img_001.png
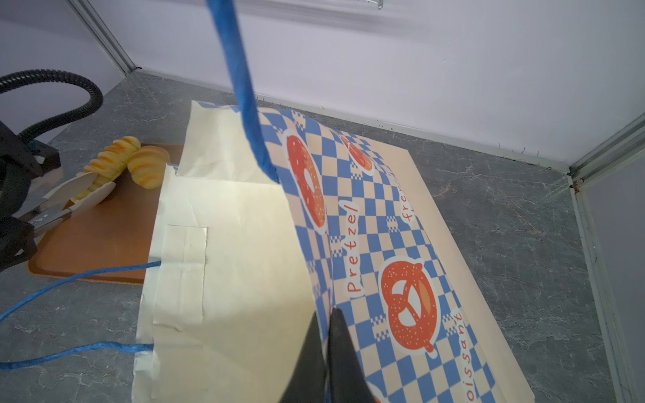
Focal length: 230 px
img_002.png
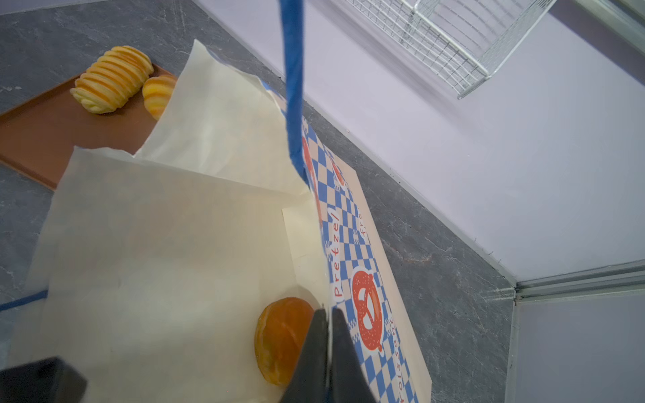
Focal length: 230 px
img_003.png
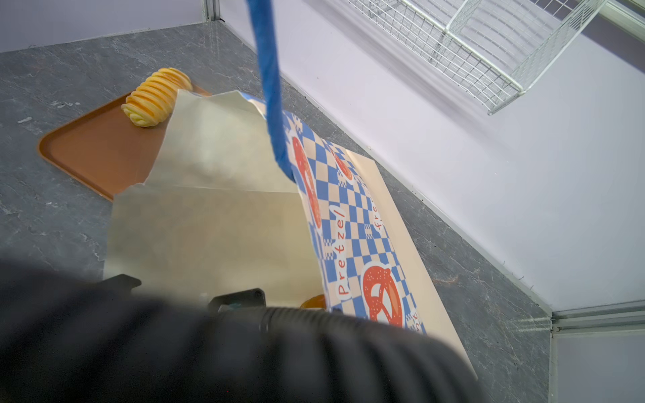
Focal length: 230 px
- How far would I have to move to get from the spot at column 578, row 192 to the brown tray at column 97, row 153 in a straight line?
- 81.3 centimetres
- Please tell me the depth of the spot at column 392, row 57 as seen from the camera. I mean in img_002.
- 44.3 centimetres
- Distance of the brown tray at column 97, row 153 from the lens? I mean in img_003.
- 36.5 centimetres
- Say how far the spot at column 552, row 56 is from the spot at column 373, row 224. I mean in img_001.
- 43.9 centimetres
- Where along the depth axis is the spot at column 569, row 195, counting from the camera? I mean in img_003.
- 40.5 centimetres
